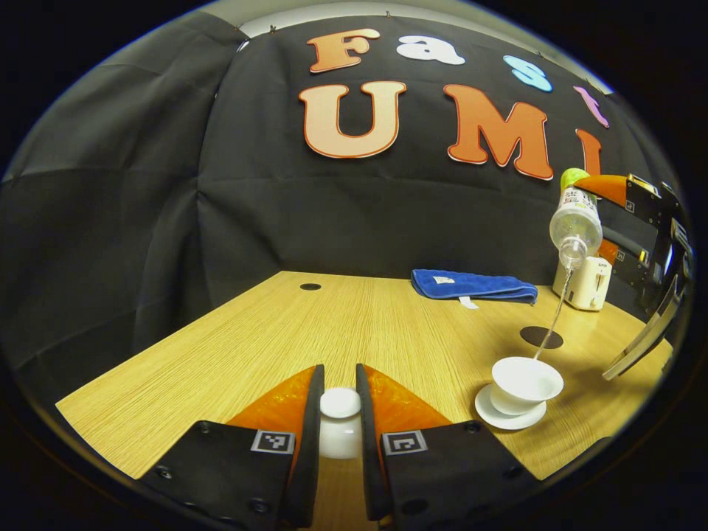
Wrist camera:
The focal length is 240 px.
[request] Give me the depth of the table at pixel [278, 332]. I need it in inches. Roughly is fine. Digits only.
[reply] 14
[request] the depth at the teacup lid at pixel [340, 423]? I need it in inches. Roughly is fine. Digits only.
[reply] 3
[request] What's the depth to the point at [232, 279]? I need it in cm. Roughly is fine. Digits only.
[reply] 70
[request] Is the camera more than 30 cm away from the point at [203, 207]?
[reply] Yes.
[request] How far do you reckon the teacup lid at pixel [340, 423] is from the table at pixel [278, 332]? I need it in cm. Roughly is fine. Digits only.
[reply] 31
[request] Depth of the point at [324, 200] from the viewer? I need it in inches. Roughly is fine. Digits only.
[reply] 26
